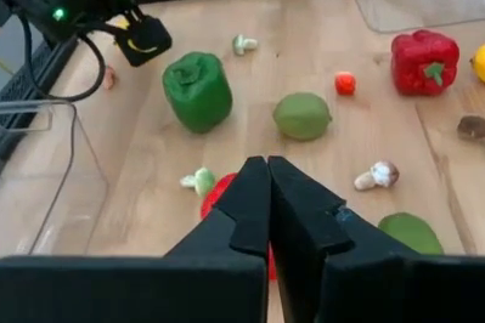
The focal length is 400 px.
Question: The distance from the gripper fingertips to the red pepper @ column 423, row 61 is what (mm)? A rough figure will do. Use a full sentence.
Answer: The straight-line distance between the gripper tips and the red pepper @ column 423, row 61 is 377 millimeters.

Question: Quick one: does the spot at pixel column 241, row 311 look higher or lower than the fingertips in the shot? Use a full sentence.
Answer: In the shot, the spot at pixel column 241, row 311 appears lower than the fingertips.

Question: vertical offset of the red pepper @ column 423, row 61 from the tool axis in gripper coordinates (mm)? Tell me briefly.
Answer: Move 36 millimeters down.

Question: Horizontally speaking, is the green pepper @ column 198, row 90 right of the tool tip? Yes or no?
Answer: no

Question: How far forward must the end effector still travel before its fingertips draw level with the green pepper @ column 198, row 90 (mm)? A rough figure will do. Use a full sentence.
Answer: The along-axis distance from the fingertips to the green pepper @ column 198, row 90 works out to 307 millimeters.

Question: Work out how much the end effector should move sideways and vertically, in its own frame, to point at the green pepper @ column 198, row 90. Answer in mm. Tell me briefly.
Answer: Move the gripper 45 millimeters left and 65 millimeters down.

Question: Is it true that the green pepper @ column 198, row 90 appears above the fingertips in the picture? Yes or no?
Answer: Yes.

